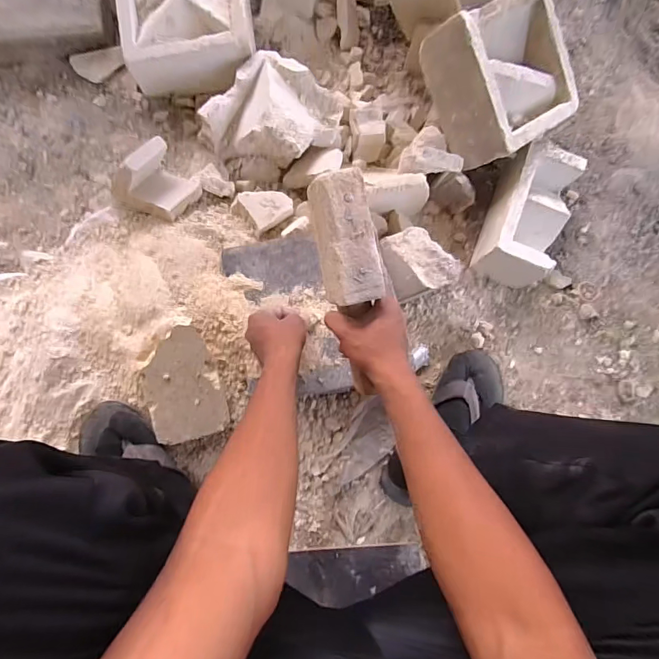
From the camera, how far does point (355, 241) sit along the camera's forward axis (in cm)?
44.6

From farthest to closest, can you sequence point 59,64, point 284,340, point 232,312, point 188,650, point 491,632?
point 59,64, point 232,312, point 284,340, point 491,632, point 188,650

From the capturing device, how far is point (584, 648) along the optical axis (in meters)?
0.268

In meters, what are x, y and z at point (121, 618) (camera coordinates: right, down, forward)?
(-0.120, 0.167, 0.229)

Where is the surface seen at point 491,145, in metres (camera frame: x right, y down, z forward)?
(0.243, -0.274, 0.660)

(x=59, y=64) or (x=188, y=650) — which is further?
(x=59, y=64)

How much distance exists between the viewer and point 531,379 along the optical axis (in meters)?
0.713

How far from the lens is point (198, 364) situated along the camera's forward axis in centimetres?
55.9

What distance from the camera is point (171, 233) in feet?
2.092

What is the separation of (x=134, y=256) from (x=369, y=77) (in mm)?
553

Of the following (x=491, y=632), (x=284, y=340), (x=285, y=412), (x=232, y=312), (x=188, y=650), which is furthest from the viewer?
(x=232, y=312)

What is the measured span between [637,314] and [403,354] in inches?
21.02

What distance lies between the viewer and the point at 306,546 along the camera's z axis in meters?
0.631

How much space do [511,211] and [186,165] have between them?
0.538m

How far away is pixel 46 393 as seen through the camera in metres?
0.552

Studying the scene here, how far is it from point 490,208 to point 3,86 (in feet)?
2.885

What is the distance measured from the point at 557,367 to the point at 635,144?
43.8 centimetres

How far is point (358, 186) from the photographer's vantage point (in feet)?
1.450

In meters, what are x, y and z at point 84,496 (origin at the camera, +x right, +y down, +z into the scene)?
(-0.142, 0.096, 0.232)

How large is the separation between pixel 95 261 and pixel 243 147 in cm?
30.4

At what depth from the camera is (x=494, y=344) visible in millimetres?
728

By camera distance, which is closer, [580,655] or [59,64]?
[580,655]

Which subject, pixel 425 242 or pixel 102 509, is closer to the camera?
pixel 102 509
